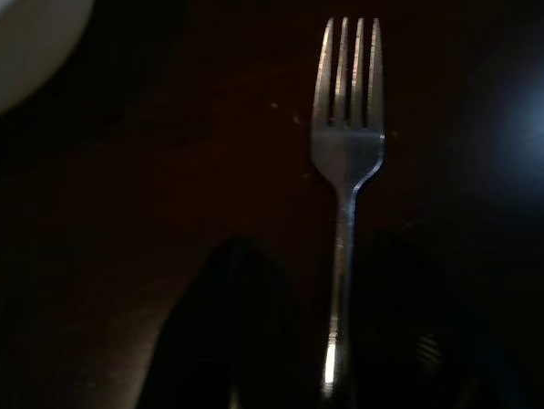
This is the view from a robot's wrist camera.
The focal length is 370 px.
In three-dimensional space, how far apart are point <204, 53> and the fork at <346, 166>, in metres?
0.063 metres
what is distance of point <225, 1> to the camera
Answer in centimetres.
13.1 centimetres
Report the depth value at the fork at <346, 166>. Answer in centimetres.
10.7 centimetres
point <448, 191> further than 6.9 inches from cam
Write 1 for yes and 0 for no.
0
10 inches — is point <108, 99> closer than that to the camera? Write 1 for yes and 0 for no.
1
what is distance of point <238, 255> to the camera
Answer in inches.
3.7 inches
